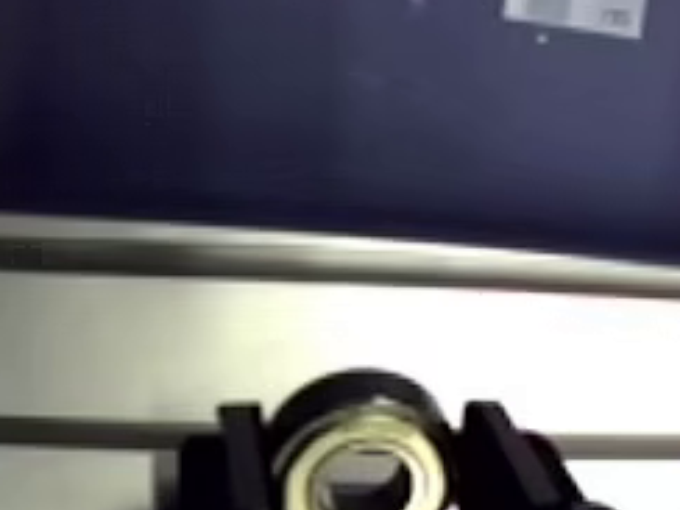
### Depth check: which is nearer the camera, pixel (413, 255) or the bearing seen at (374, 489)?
the bearing seen at (374, 489)

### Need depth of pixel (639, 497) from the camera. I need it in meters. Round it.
0.30m

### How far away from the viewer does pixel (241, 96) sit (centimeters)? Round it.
24cm

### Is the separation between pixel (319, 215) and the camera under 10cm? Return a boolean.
false

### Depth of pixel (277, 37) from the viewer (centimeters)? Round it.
24cm

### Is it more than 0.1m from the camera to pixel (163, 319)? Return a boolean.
true

